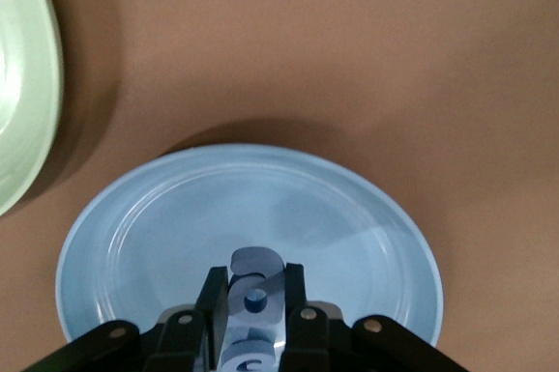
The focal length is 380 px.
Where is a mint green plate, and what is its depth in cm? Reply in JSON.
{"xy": [9, 128], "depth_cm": 17.4}
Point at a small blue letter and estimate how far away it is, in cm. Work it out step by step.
Position in the image: (255, 300)
Edges: (256, 247), (256, 326)
Span in the image = 326 - 247 = 79 px
Real span ~ 3.1 cm
Distance from the camera = focal length * real span / span in the image = 380 * 3.1 / 79 = 14.9 cm
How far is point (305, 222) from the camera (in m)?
0.194
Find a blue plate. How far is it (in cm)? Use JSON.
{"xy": [341, 215], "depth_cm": 19.1}
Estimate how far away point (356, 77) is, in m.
0.173
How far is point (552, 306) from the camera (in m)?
0.216
